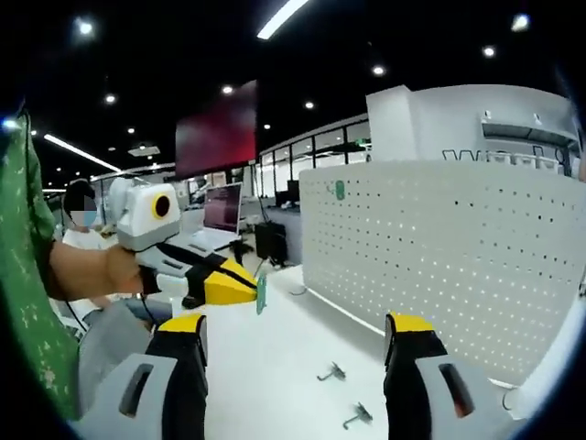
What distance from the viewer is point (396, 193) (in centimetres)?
31.2

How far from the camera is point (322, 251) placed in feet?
1.690

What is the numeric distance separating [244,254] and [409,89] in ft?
12.537

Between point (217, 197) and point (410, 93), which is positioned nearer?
point (217, 197)

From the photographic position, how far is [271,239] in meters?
2.718

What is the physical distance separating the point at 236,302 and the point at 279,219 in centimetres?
270.3

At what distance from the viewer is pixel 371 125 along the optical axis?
2481 mm

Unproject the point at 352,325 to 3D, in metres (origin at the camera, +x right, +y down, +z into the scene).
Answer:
(0.136, 0.240, 0.414)

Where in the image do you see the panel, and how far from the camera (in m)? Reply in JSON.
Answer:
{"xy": [458, 266], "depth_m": 0.223}

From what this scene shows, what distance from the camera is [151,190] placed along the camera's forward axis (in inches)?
5.99

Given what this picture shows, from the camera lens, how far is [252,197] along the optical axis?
5.035m

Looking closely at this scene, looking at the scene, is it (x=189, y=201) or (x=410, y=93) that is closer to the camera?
(x=410, y=93)

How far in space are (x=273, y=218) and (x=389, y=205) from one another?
2.718 metres

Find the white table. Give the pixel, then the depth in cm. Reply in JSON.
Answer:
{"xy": [275, 367], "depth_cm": 30.3}

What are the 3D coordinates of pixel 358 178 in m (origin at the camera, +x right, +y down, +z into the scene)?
(0.129, -0.101, 0.378)

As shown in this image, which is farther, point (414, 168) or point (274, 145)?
point (274, 145)

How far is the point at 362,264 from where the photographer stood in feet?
1.324

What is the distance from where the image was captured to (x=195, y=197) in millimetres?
4576

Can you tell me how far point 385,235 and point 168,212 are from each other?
13.93 inches
